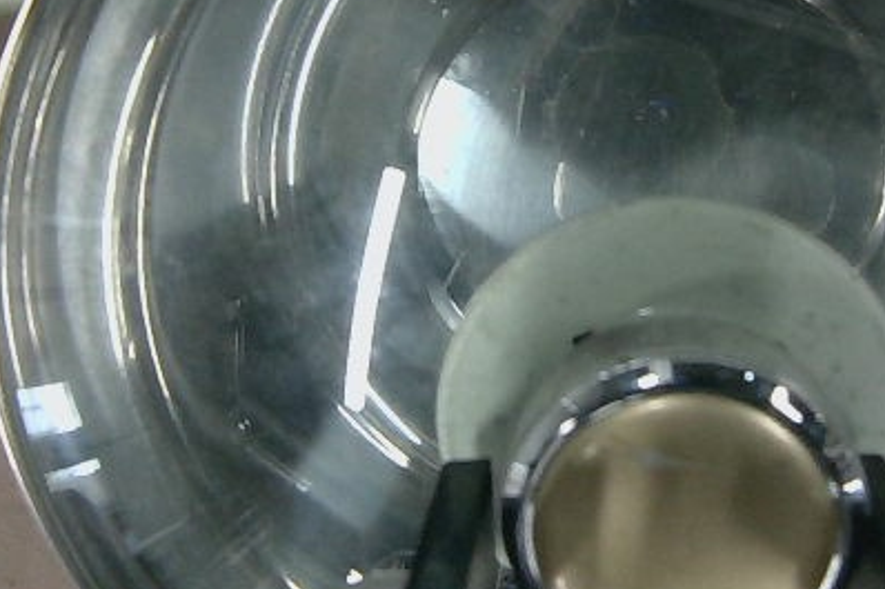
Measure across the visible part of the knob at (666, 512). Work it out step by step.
Real span ≈ 4.5 cm
Opposite edges: (503, 512), (857, 512)
Apparent span = 857 - 503 = 354 px
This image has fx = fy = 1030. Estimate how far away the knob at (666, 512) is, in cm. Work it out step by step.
Depth = focal length * real span / apparent span = 1030 * 4.5 / 354 = 13.1 cm
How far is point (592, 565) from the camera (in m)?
0.131
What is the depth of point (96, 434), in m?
0.190
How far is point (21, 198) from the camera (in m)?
0.176
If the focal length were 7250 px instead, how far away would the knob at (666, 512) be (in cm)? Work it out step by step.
Depth = focal length * real span / apparent span = 7250 * 4.5 / 354 = 92.2 cm
